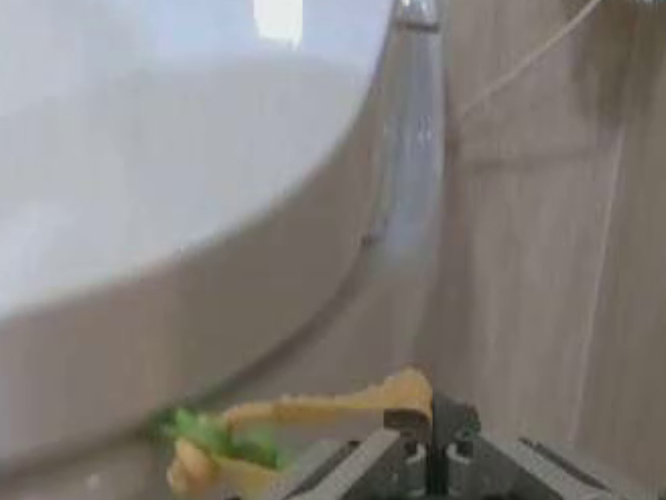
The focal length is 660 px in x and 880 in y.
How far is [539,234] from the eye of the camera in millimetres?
795

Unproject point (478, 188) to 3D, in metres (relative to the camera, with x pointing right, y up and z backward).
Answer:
(0.184, 0.059, -0.804)

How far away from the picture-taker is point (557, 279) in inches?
31.36

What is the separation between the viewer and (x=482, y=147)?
796 mm

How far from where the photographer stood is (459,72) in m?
0.789

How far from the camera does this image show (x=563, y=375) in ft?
2.664

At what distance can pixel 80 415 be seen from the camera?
0.211 metres

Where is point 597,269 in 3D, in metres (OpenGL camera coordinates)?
(0.334, -0.018, -0.789)

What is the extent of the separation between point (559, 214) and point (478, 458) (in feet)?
2.230

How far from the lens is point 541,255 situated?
797 mm

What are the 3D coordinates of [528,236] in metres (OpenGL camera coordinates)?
(0.248, 0.013, -0.798)

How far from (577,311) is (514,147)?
0.579ft

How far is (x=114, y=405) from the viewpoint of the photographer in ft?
0.710

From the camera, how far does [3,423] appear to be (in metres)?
0.199
